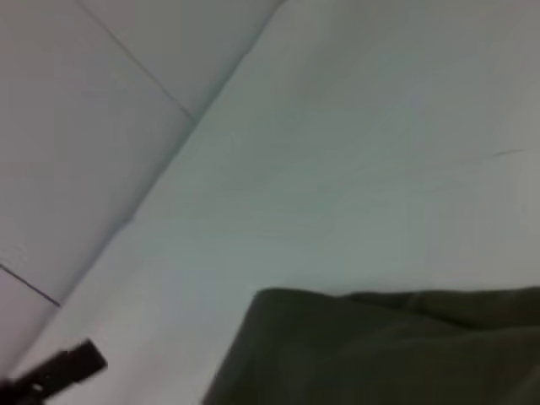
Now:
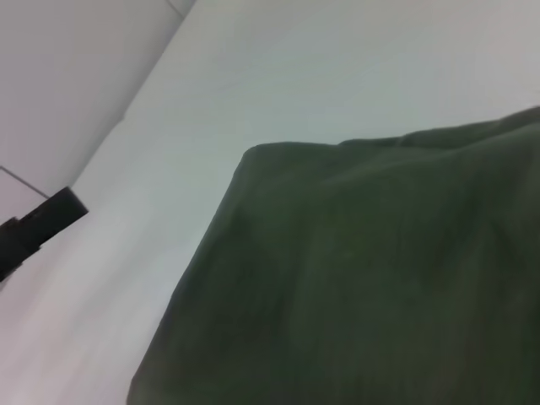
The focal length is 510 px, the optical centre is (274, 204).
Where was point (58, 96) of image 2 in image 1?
[69, 198]
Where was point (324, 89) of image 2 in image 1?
[333, 223]
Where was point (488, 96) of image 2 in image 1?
[498, 260]
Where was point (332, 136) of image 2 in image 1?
[342, 276]
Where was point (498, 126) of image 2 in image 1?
[511, 304]
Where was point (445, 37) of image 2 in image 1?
[452, 188]
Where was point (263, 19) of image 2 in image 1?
[272, 138]
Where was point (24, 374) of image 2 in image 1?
out of view
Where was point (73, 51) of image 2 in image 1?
[87, 155]
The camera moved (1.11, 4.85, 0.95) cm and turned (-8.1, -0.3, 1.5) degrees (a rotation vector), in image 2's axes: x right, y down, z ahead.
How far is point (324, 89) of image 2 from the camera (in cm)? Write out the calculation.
Match in image 1: (333, 223)
Lens distortion: small
With the camera's turn undone = (333, 223) rotated by (8.1, 0.3, -1.5) degrees = (336, 149)
Shift in y = 149 − 89 = 60 px
Pixels from centre = 149 − 204 = -55 px
Depth = (focal length × move down − pixels from centre × move ahead) / shift = (510 × 4.85 − (-55) × 0.95) / 60 = (2473.5 − (-52.25)) / 60 = 2525.75 / 60 = 42.1 cm
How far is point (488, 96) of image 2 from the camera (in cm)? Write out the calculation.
Match in image 1: (498, 260)
Lens distortion: small
With the camera's turn undone = (498, 260) rotated by (8.1, 0.3, -1.5) degrees = (501, 182)
Shift in y = 182 − 96 = 86 px
Pixels from centre = 182 − 204 = -22 px
Depth = (focal length × move down − pixels from centre × move ahead) / shift = (510 × 4.85 − (-22) × 0.95) / 86 = (2473.5 − (-20.9)) / 86 = 2494.4 / 86 = 29.0 cm
